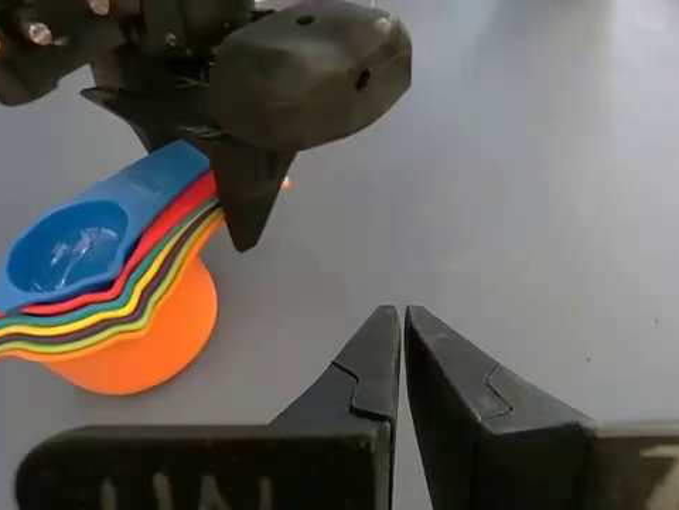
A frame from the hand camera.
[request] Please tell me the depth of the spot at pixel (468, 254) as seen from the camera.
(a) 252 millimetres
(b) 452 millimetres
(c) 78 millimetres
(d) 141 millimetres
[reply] (a) 252 millimetres
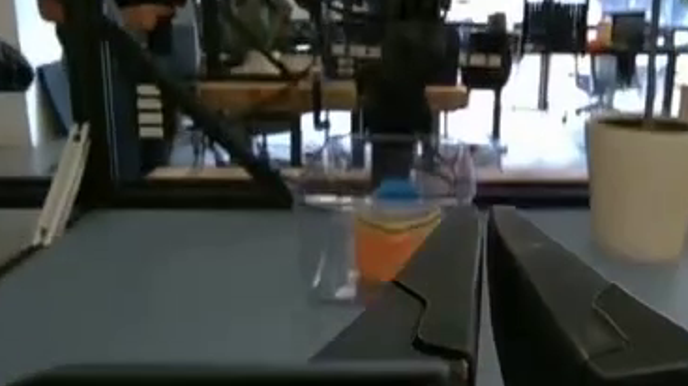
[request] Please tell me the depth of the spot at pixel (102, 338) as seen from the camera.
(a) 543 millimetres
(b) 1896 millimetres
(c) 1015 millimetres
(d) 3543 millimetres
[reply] (a) 543 millimetres
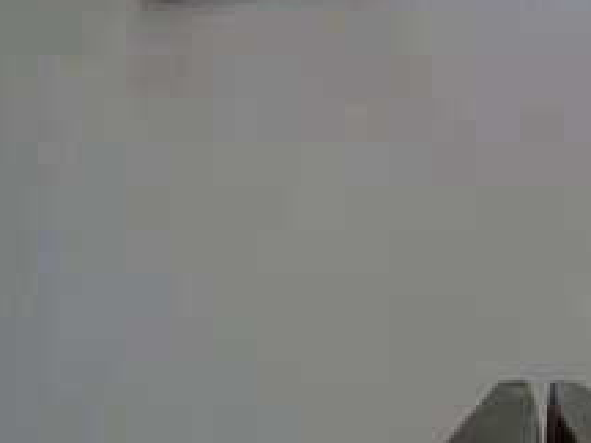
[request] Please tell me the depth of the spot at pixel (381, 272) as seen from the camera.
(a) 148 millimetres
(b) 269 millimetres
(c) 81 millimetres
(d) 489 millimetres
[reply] (b) 269 millimetres
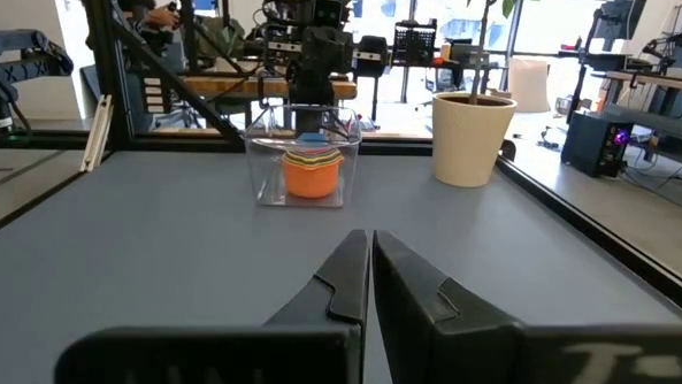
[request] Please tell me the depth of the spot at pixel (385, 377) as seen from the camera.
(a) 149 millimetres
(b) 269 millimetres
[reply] (b) 269 millimetres
